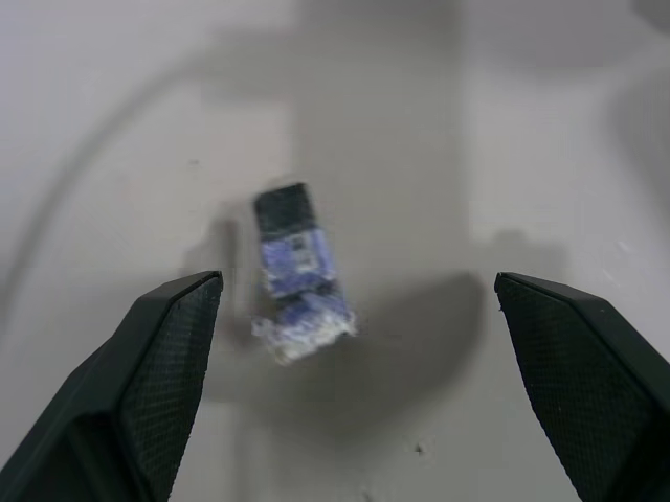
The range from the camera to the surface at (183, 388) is 78 millimeters.
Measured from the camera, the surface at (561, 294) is 78 millimeters away.
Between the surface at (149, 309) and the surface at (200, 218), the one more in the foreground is the surface at (149, 309).
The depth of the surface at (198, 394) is 88 millimeters.
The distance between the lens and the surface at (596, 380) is 67 millimeters.
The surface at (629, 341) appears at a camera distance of 65 millimeters.
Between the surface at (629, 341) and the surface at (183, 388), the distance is 78 millimeters.
